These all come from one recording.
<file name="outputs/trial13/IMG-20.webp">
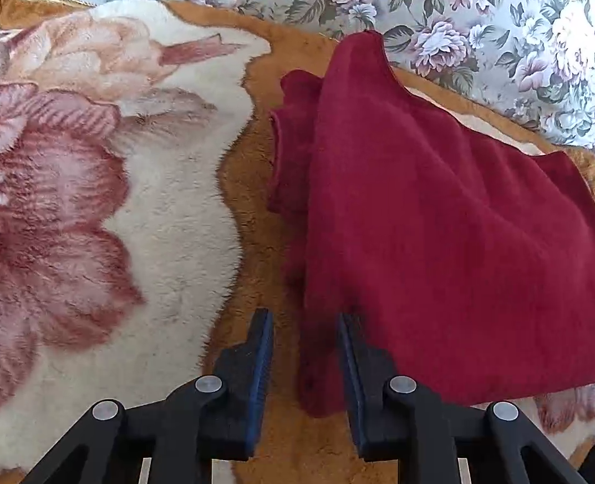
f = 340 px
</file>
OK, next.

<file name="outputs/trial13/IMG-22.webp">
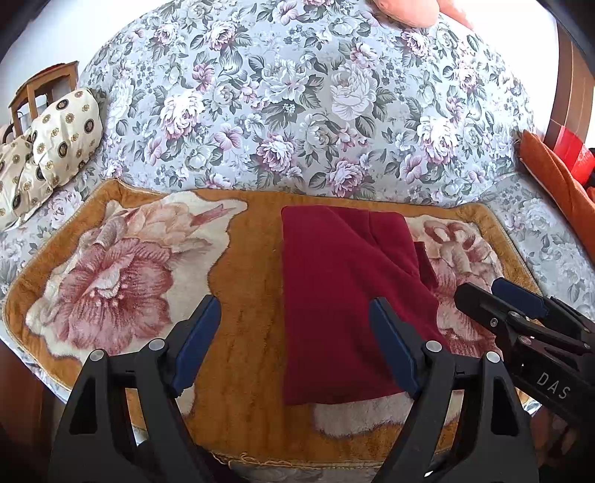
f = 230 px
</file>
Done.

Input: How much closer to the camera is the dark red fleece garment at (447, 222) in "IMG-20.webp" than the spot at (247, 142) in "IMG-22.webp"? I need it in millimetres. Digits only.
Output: 258
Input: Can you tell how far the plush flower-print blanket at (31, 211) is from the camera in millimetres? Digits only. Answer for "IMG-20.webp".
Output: 150
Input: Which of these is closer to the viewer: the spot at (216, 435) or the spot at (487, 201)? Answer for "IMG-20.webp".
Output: spot at (216, 435)
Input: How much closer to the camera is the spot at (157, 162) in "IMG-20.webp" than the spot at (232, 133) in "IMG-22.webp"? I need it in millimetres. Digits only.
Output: 240
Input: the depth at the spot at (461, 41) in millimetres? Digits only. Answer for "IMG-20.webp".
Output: 341
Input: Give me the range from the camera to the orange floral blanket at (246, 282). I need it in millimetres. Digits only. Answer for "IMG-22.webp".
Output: 304
